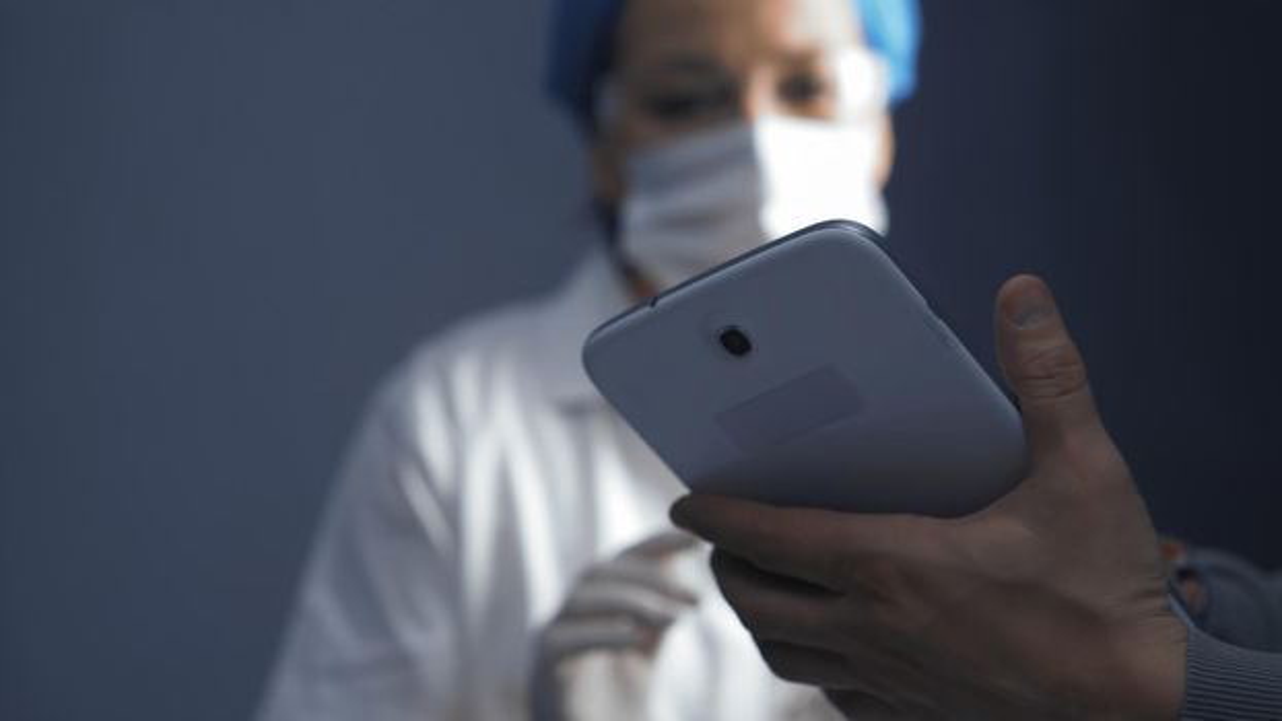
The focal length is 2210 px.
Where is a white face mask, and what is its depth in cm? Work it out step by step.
Pixel: (749, 188)
Edges: (621, 229), (883, 147)
Span in pixels = sqrt((883 - 621)^2 + (229 - 147)^2) = 275 px
True span ≈ 15.3 cm
Depth = focal length * true span / span in pixels = 2210 * 15.3 / 275 = 123.0 cm
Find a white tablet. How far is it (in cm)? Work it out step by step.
Pixel: (811, 382)
Edges: (596, 332), (1021, 439)
Span in pixels = sqrt((1021 - 596)^2 + (439 - 332)^2) = 438 px
True span ≈ 16.1 cm
Depth = focal length * true span / span in pixels = 2210 * 16.1 / 438 = 81.2 cm
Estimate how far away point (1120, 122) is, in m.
1.547
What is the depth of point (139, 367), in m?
1.588
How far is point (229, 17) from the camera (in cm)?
161.7
